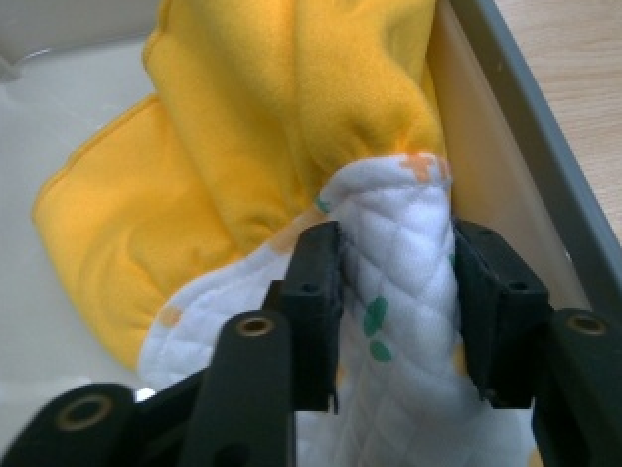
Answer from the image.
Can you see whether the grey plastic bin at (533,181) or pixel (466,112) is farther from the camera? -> pixel (466,112)
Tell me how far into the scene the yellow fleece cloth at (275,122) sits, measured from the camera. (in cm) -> 10.1 centimeters
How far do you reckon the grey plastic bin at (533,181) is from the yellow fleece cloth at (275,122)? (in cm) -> 6.3 centimeters
